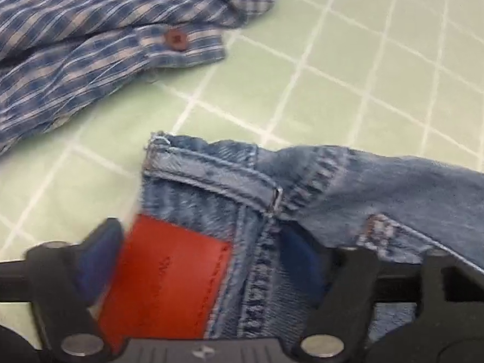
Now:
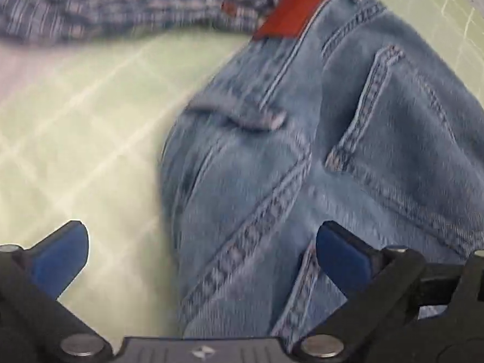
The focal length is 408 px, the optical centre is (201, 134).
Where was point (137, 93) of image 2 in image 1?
[87, 200]
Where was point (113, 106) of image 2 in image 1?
[61, 228]
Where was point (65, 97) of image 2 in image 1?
[4, 234]
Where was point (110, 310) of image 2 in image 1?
out of view
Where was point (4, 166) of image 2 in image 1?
out of view
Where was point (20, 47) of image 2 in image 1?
out of view
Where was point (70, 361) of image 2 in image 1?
on the gripper
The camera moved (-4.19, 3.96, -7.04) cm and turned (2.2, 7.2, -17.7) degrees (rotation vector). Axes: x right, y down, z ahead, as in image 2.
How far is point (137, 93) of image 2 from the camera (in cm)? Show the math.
In image 1: (87, 200)
Lens distortion: small
Without the rotation = (87, 200) rotated by (-2.2, -7.2, 17.7) degrees = (11, 171)
Disparity in x = 11 - 137 = -126 px
Pixels from centre = 11 - 201 = -190 px
Depth = (focal length × move right - pixels from centre × move ahead) / disparity = (408 × (-4.19) - (-190) × (-7.04)) / (-126) = (-1709.52 - 1337.6) / (-126) = -3047.12 / (-126) = 24.2 cm
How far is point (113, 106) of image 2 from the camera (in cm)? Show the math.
In image 1: (61, 228)
Lens distortion: too large to triangulate
Estimated depth ≈ 22.8 cm
